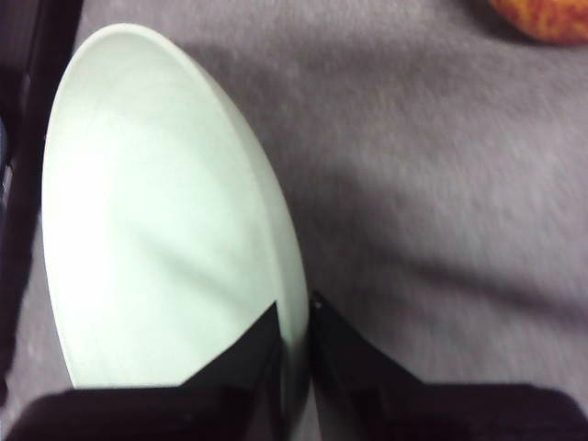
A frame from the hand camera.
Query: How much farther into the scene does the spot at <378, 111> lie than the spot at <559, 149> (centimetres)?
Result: 2.6 cm
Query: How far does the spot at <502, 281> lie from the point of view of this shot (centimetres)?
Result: 14.7 cm
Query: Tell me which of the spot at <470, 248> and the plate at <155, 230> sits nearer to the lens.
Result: The spot at <470, 248>
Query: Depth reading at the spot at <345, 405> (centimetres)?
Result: 7.4 cm
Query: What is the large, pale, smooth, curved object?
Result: A plate or shallow bowl
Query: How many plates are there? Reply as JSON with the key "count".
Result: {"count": 1}
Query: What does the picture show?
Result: A gripper's dark fingers are at the rim of a pale plate or shallow bowl on a grey surface, with part of a red and yellow rounded object in the top right corner.
